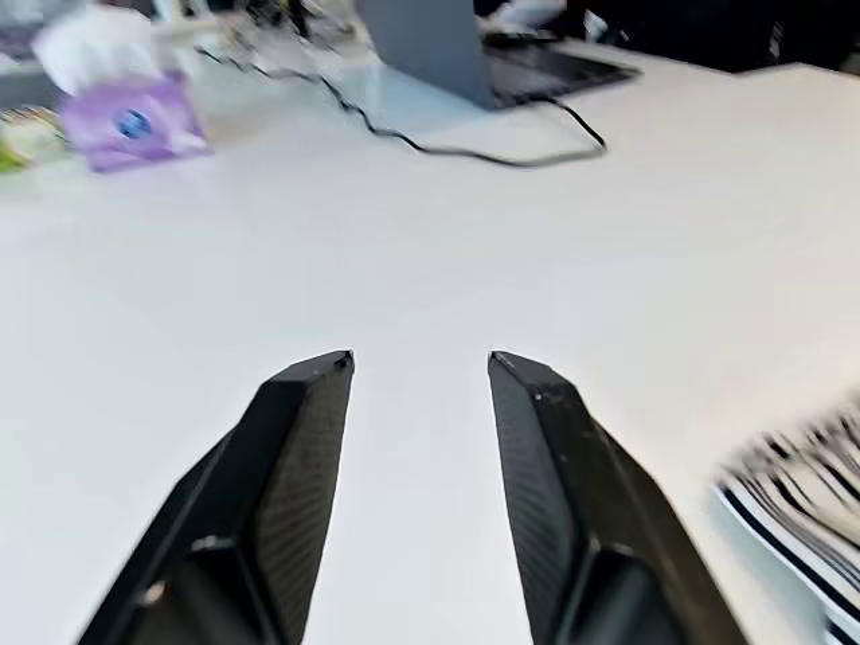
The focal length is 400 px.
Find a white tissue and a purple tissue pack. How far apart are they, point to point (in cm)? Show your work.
White tissue: at (102, 43), depth ~ 37.8 cm
Purple tissue pack: at (136, 121), depth ~ 39.4 cm
Difference in the image plane ~ 7.3 cm
Depth difference = 39.4 - 37.8 = 1.6 cm
Total distance = sqrt(difference in the image plane**2 + depth difference**2) = sqrt(7.3**2 + 1.6**2) = 7.5 cm
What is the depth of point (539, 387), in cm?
7.2
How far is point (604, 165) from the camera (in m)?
0.372
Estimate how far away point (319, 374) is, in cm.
7.7
